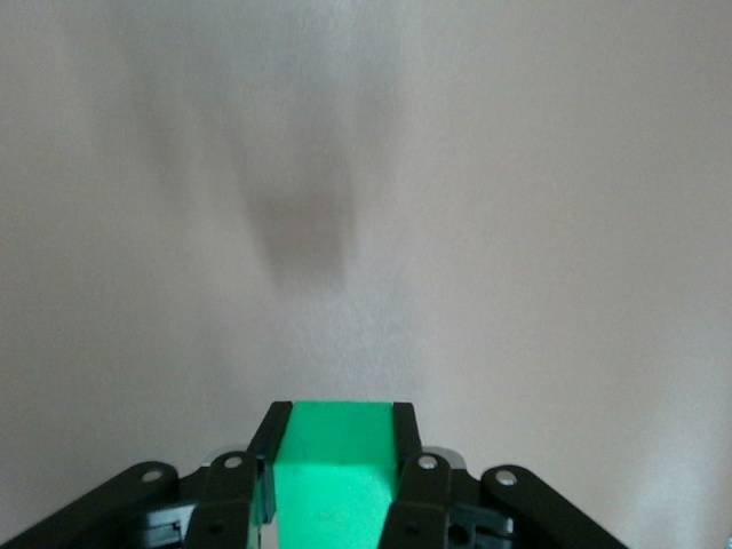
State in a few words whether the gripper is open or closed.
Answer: Closed around an object
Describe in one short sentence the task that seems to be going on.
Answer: The gripper seems to be holding a green block, perhaps to move or place it.
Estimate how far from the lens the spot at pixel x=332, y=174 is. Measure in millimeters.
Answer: 208 millimeters
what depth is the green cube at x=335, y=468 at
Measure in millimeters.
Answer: 119 millimeters
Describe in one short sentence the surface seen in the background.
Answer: It is a plain, smooth grey surface with soft shadows and faint reflections.
